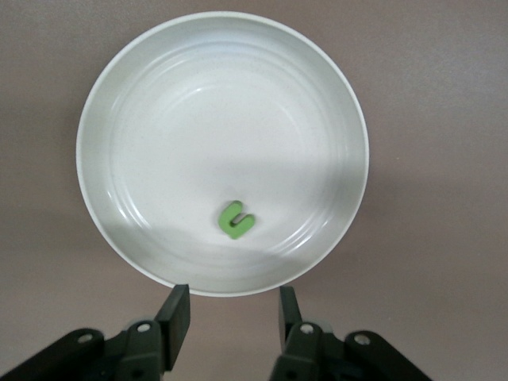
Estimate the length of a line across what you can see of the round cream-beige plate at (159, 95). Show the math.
Actual size ≈ 19.5 cm
Opposite edges: (76, 154), (368, 154)
Size in the image = 368 − 76 = 292 px
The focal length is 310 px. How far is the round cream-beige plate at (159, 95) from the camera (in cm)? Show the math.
Distance from the camera = focal length × actual size ÷ size in the image = 310 × 19.5 ÷ 292 = 20.7 cm
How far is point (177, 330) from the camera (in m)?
0.14
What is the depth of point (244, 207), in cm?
24.0
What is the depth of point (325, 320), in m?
0.29
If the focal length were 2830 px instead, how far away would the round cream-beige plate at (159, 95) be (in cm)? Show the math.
Distance from the camera = focal length × actual size ÷ size in the image = 2830 × 19.5 ÷ 292 = 189.0 cm
